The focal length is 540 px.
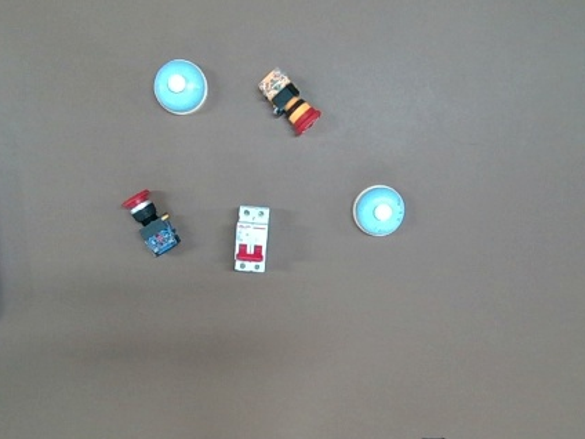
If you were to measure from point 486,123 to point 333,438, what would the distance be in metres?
0.46

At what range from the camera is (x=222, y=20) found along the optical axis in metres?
0.66

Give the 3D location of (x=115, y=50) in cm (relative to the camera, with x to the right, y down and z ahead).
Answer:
(-21.3, -20.3, 65.8)

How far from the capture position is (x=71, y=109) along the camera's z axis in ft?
2.17

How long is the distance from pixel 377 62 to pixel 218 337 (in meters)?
0.40

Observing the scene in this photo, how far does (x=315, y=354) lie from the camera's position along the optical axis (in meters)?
0.69

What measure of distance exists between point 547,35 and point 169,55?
1.517ft

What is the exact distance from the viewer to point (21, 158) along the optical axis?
66.6cm

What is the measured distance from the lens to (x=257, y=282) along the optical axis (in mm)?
685

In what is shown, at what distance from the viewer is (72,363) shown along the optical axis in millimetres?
689

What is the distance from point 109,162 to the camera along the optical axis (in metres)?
0.67

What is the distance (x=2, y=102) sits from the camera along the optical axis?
0.66 metres

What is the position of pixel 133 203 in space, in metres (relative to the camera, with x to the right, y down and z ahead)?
(-0.191, -0.018, 0.645)

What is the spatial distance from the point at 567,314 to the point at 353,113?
0.39 meters

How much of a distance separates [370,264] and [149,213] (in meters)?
0.28

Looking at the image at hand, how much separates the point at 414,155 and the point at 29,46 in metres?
0.49

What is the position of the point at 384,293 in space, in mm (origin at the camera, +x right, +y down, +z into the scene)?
(119, 96, 689)

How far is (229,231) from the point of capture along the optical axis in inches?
26.70
